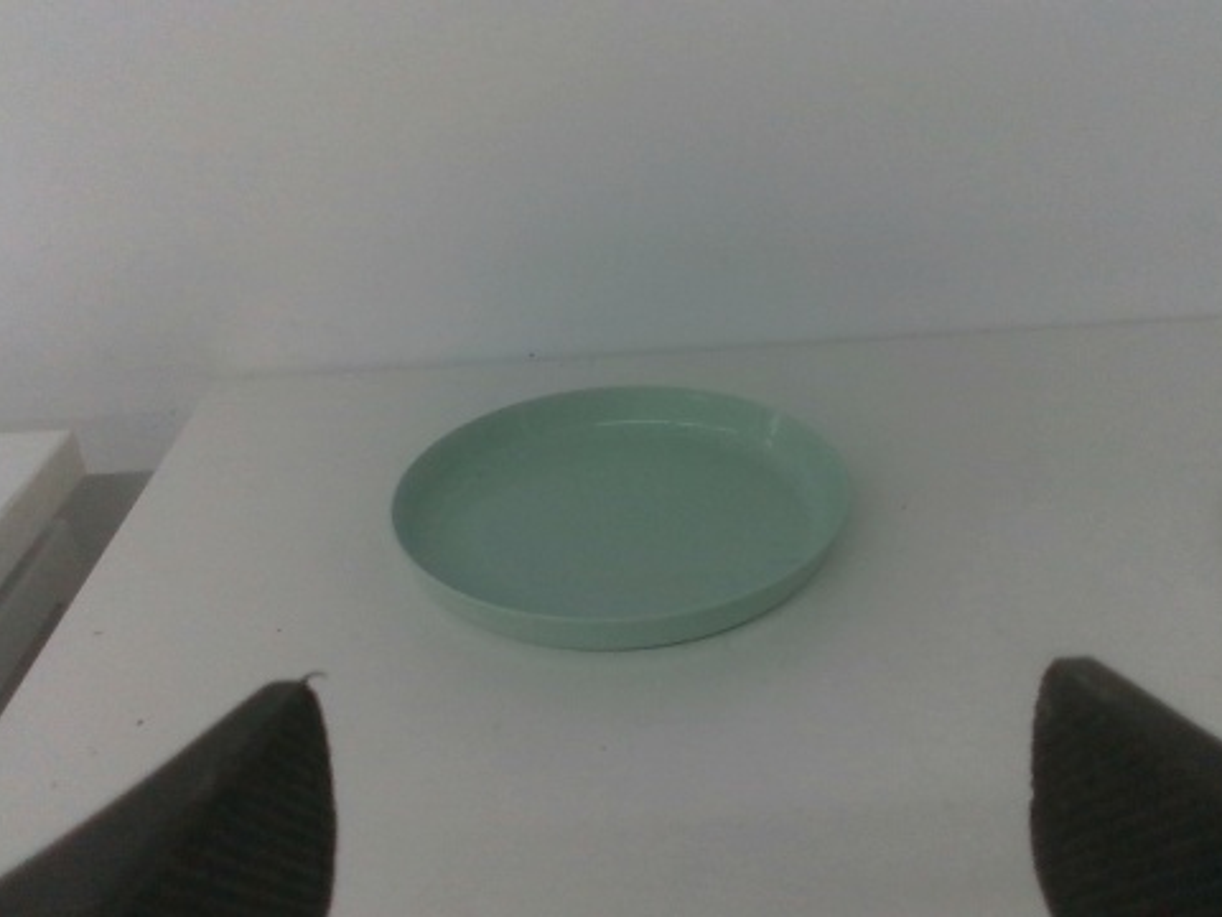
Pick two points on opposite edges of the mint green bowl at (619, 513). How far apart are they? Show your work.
Physical size ≈ 17.9 cm
Edges: (393, 518), (843, 518)
Size in pixels = 843 - 393 = 450 px
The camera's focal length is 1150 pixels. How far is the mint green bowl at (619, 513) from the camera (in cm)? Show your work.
Depth = focal length · physical size / size in pixels = 1150 · 17.9 / 450 = 45.7 cm
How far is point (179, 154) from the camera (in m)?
0.57
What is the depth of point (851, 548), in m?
0.46
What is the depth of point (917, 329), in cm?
64.0
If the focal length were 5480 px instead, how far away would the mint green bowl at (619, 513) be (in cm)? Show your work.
Depth = focal length · physical size / size in pixels = 5480 · 17.9 / 450 = 218.0 cm
